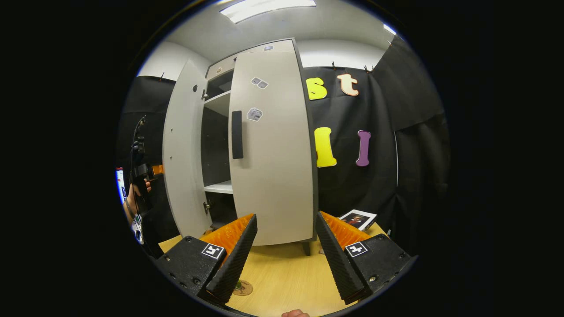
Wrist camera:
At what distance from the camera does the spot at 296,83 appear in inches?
14.5

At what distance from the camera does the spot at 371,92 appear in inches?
33.9

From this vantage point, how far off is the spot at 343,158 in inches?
34.1

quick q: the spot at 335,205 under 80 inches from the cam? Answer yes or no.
yes

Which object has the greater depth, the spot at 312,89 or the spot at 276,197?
spot at 312,89

